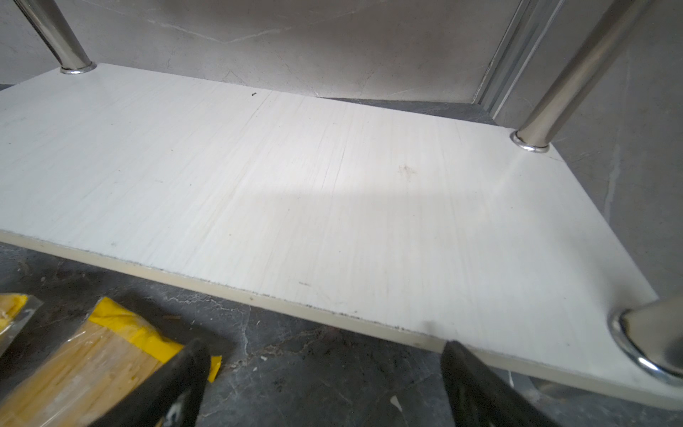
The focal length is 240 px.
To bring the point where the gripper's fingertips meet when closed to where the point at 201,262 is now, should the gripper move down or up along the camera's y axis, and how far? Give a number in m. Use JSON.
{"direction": "up", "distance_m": 0.026}

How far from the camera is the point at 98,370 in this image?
0.13m

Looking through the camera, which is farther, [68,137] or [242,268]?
[68,137]

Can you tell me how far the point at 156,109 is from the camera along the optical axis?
0.22 meters

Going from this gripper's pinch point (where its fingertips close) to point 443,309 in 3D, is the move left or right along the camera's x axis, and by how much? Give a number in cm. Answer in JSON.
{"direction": "right", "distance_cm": 5.7}

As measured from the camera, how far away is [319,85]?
0.41 metres

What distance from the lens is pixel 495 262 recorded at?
133mm

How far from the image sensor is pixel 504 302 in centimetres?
11.9

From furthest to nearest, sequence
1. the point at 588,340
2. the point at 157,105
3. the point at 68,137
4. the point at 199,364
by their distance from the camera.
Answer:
1. the point at 157,105
2. the point at 68,137
3. the point at 588,340
4. the point at 199,364

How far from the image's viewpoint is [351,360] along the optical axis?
157 mm

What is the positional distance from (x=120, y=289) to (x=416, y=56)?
467 millimetres

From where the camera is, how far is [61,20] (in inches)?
9.05

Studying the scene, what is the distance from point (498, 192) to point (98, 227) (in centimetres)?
25.6

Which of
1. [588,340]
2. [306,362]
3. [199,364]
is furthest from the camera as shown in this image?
[306,362]

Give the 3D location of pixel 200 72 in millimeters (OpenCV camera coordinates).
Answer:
(-204, -214, 386)

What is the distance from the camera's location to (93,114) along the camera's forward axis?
0.21 meters

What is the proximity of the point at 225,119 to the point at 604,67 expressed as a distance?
28.2cm

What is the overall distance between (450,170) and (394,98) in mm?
297

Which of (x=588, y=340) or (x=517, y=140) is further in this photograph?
(x=517, y=140)

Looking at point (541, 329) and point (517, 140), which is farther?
point (517, 140)

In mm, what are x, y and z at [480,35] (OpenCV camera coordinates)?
(239, -259, 371)

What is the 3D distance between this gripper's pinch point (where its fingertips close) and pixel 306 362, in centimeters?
7.4

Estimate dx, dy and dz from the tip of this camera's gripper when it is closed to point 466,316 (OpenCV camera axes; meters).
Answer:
(0.067, -0.004, 0.019)

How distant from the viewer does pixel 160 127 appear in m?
0.20

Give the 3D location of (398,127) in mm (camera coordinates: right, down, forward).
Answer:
(66, -74, 218)

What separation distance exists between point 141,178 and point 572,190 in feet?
1.00

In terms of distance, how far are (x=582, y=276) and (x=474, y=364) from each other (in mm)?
107
